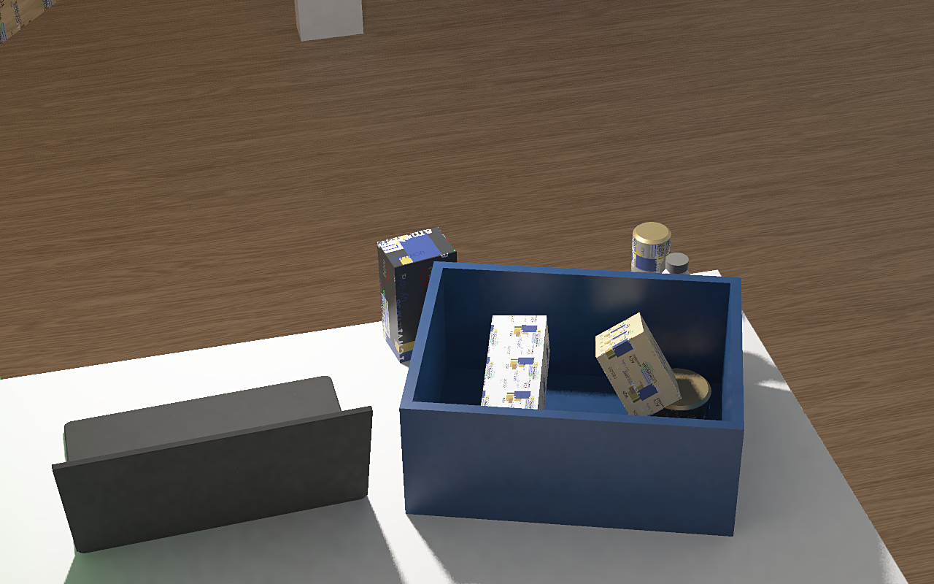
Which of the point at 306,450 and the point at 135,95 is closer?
the point at 306,450

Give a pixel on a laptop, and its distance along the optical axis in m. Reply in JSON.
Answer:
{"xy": [211, 463], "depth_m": 1.886}

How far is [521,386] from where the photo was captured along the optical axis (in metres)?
2.026

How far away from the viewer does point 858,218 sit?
4029 mm

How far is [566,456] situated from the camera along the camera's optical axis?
1955mm

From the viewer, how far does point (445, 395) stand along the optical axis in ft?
7.284

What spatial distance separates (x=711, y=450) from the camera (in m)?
1.922

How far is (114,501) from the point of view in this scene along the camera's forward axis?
6.251ft

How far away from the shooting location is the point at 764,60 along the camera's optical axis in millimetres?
4680

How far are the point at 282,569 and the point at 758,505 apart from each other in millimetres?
587

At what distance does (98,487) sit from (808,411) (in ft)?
6.391

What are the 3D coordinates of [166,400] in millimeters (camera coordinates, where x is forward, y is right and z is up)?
(2229, -405, -146)

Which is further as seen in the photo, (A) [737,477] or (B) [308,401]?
(B) [308,401]

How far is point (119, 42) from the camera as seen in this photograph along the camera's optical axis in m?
4.853

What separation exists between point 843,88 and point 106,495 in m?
3.124

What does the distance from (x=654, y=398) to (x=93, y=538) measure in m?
0.690

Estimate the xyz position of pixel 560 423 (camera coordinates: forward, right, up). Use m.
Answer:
(1.926, 0.109, -0.152)

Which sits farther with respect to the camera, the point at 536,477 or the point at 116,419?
the point at 116,419
